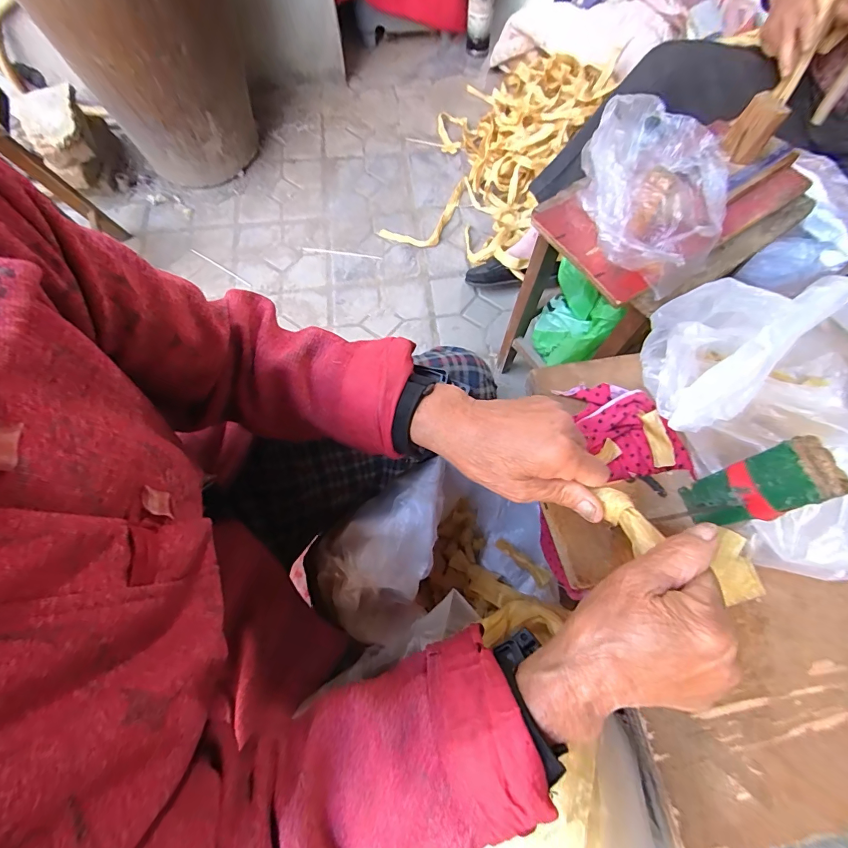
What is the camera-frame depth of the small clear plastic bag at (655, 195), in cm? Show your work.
Edges: (656, 97), (656, 298)
Real size parallel to the image plane ≈ 23.8 cm
Apparent size = 298 − 97 = 201 px
Focal length ≈ 400 px
Distance = focal length × real size ÷ apparent size = 400 × 23.8 ÷ 201 = 47.4 cm
